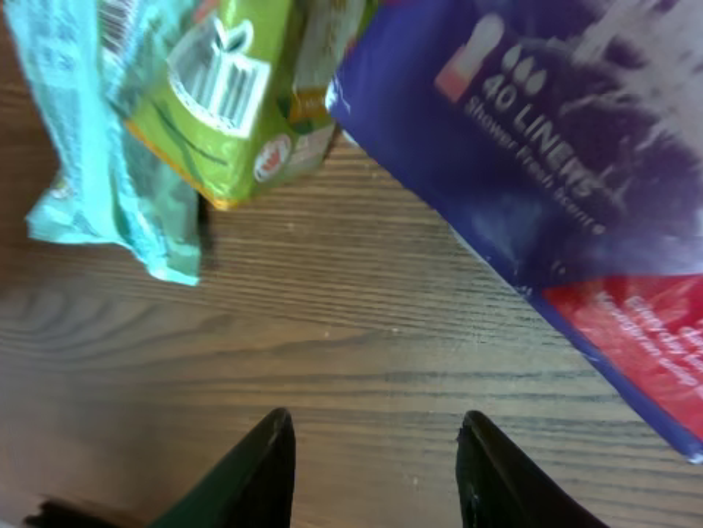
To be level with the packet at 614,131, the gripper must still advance 1.6 cm.
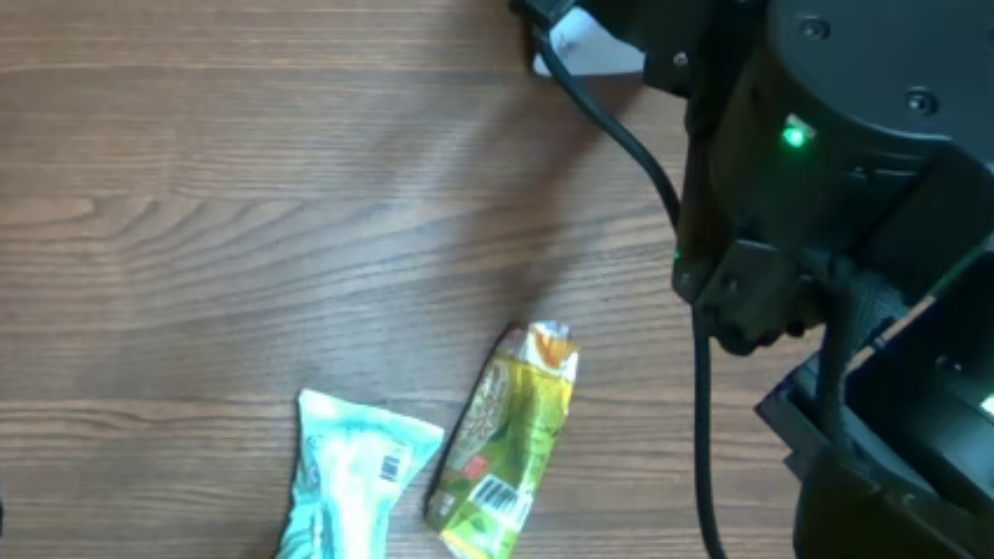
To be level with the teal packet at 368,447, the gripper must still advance 26.0 cm.
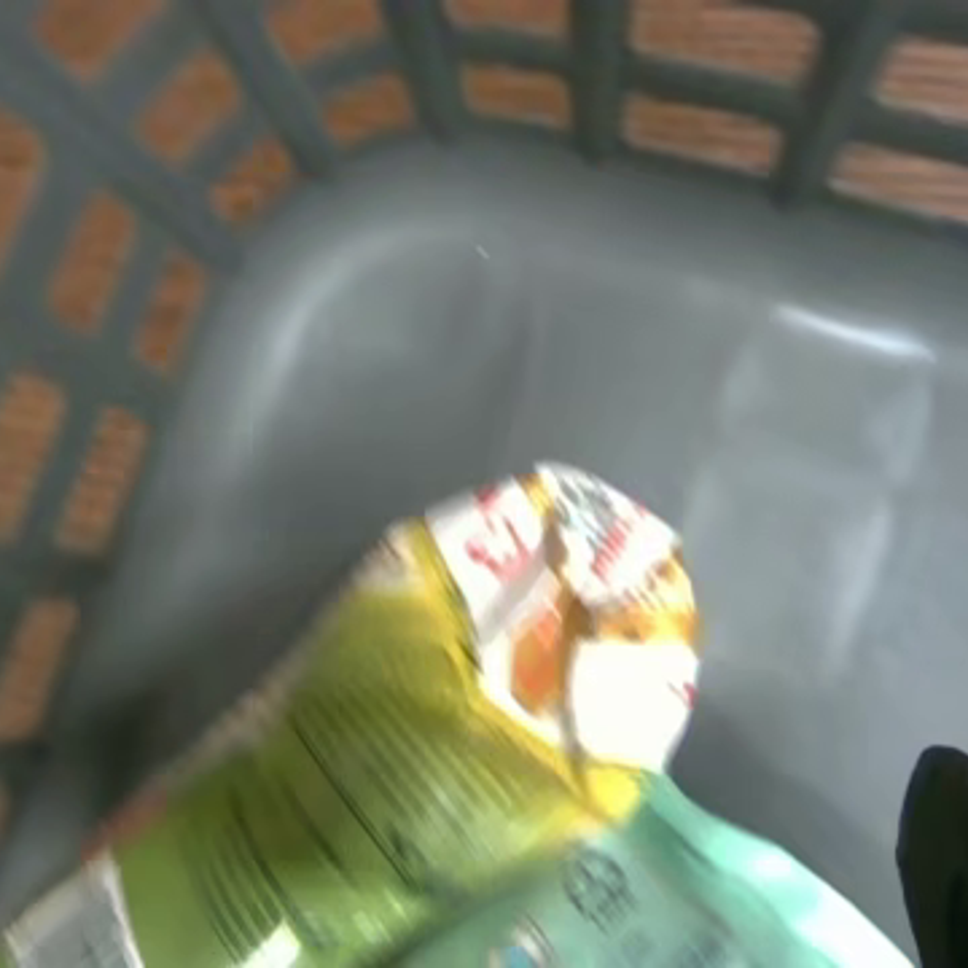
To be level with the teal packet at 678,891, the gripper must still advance 2.4 cm.
